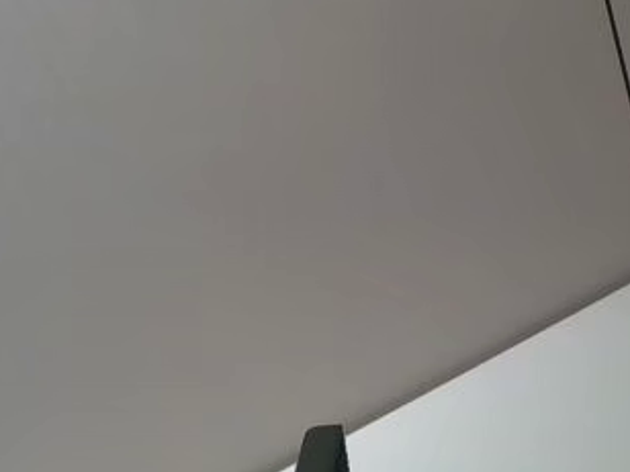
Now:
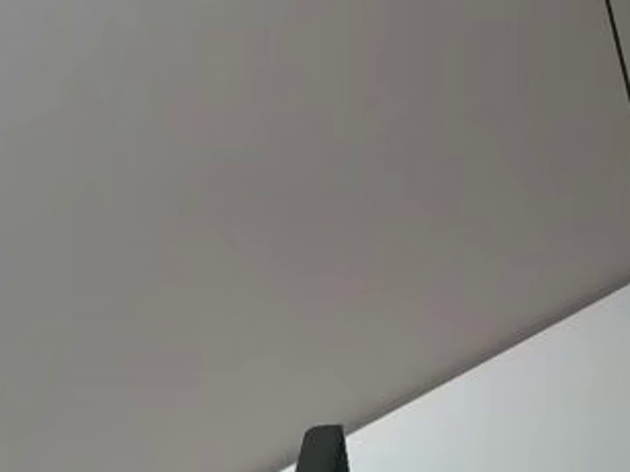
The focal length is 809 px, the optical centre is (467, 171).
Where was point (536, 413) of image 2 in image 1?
[536, 413]
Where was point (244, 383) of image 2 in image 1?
[243, 382]
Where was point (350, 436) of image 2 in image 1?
[350, 436]
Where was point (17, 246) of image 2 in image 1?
[16, 246]
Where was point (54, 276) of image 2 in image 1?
[53, 276]
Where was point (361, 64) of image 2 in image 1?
[360, 64]
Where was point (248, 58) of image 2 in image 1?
[247, 58]
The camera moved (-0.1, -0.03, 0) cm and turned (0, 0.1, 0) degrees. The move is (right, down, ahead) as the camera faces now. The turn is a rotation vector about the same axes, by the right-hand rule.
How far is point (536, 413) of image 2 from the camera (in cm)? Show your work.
Same point in image 1: (536, 413)
Lens distortion: small
With the camera's turn undone = (536, 413) rotated by (0, -0.1, 0) degrees = (535, 413)
Shift in x = 535 - 536 = -1 px, too small to triangulate
Estimated depth ≈ 51.8 cm
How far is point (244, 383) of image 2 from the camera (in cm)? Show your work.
Same point in image 1: (243, 382)
Lens distortion: small
With the camera's turn undone = (243, 382) rotated by (0, -0.1, 0) degrees = (241, 382)
Shift in x = 241 - 244 = -3 px, too small to triangulate
Estimated depth ≈ 52.2 cm
